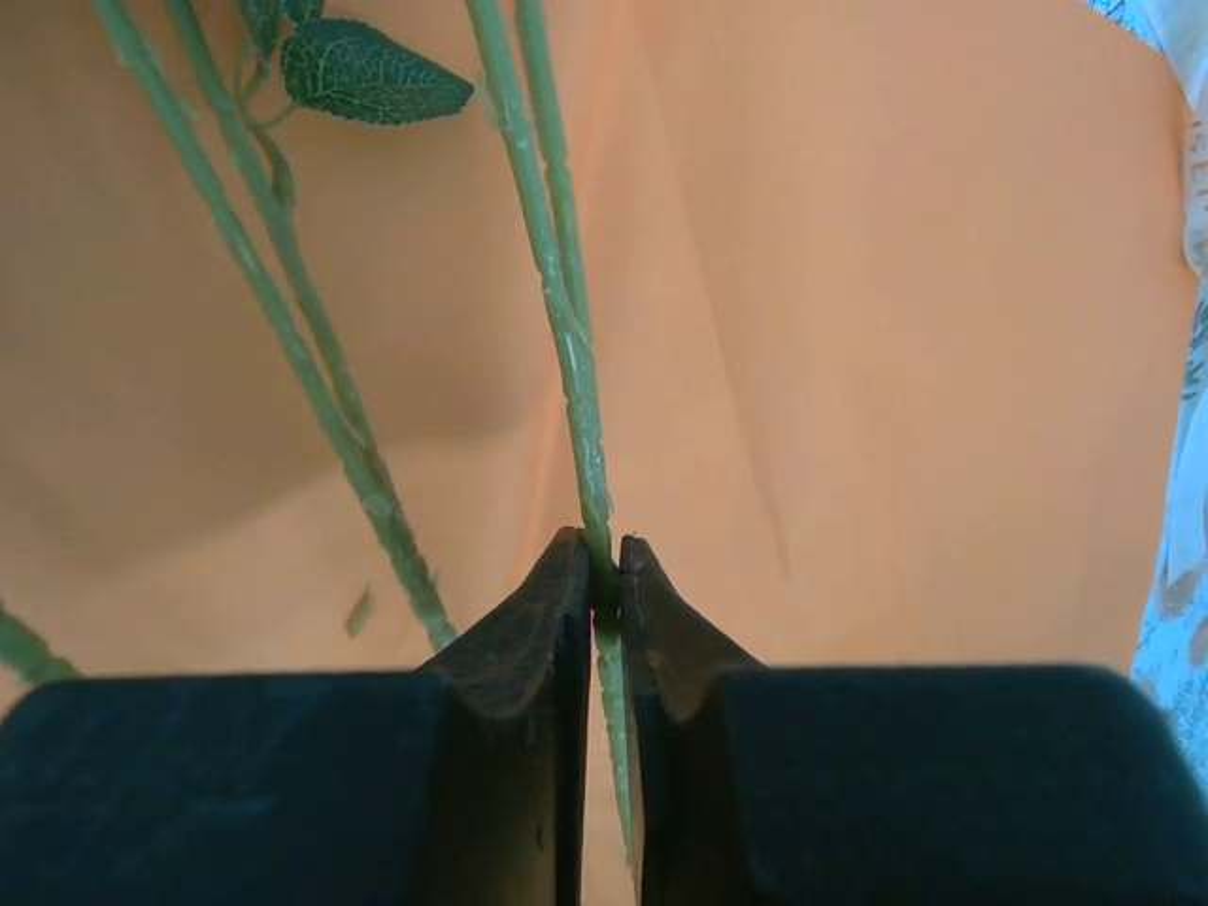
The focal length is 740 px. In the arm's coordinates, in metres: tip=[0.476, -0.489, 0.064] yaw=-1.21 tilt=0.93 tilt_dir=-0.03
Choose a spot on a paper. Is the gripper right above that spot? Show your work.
Paper: at (906, 321)
Going straight down, the gripper lands at: (530, 524)
Gap right in the image ≈ 0.128 m
Gap up in the image ≈ 0.058 m
Image right, in the arm's axes = (cos(yaw), sin(yaw)) = (cos(-1.21), sin(-1.21)) = (0.353, -0.936)
Image up, in the arm's axes = (-sin(yaw), cos(yaw)) = (0.936, 0.353)
Move = gap right · image right + gap up · image up = 0.128 · (0.353, -0.936) + 0.058 · (0.936, 0.353) = (0.099, -0.099) m
New position = tip + move = (0.476, -0.489) + (0.099, -0.099) = (0.575, -0.588) m
Length of the move = √(0.099² + (-0.099)²) = 0.140 m
Lined up (within 0.02 m)? 0.140 ≥ 0.02, so no
